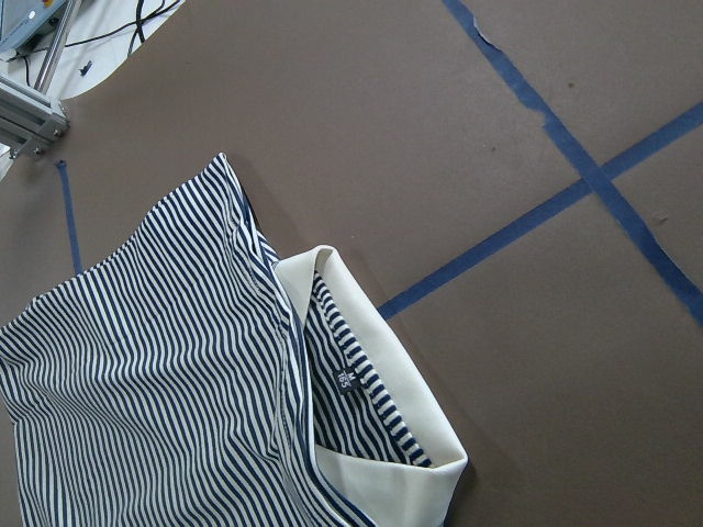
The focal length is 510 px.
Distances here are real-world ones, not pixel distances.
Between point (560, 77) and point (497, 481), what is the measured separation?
0.752 ft

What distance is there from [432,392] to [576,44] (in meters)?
0.221

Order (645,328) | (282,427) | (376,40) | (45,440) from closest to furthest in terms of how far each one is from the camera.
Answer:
(645,328) → (282,427) → (376,40) → (45,440)

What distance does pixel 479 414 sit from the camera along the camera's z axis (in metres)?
0.270

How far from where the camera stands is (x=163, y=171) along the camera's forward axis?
46.2cm

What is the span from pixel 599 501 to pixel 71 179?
0.540m

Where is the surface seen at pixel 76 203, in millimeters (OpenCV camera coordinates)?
(-280, -59, 514)

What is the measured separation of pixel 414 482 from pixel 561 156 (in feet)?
0.637

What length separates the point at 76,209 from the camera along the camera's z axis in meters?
0.511

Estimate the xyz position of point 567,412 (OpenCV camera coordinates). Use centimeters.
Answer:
(10.5, 7.4, 24.9)

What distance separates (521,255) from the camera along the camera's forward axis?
281 millimetres

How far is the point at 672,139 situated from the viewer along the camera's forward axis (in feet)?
0.851

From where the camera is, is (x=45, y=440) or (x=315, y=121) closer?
(x=315, y=121)

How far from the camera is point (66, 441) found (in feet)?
1.385

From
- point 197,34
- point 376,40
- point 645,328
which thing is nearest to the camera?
point 645,328

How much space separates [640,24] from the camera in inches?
11.18

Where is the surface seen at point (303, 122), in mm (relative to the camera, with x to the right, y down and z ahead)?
(-38, -108, 391)

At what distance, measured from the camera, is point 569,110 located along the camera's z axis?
0.291m

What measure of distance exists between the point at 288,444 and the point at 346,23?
312 millimetres

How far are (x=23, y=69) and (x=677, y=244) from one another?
3.471 ft

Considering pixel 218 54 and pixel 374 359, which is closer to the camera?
pixel 374 359

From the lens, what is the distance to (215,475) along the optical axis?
0.329 m

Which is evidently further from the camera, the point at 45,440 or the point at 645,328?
the point at 45,440
